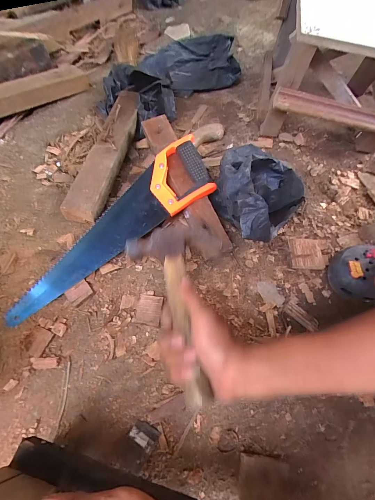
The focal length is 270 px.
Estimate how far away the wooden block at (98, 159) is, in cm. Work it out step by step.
Edges: (139, 96), (72, 221)
Physical size ≈ 29.9 cm
Size in pixels = √((139 − 72)² + (221 − 96)²) = 142 px
Depth = focal length × physical size ÷ size in pixels = 270 × 29.9 ÷ 142 = 56.9 cm
